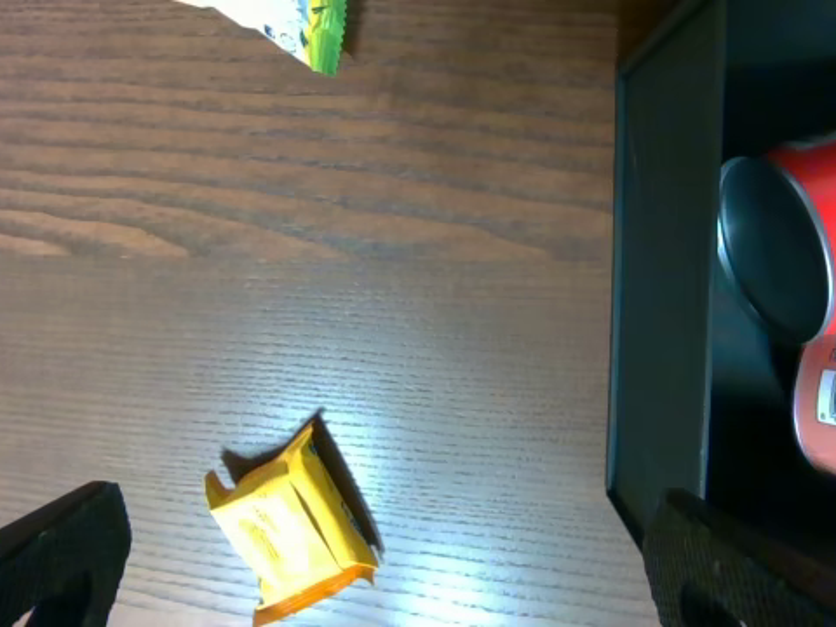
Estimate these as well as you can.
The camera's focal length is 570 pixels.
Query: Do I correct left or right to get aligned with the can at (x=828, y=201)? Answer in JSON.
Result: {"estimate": "right"}
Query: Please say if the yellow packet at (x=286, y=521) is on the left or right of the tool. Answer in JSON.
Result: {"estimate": "left"}
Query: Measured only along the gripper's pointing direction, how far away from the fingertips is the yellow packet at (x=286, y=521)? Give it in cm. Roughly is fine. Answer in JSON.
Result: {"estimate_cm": 11}
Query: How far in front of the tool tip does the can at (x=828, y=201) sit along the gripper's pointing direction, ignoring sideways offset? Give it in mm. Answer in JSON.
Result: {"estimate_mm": 92}
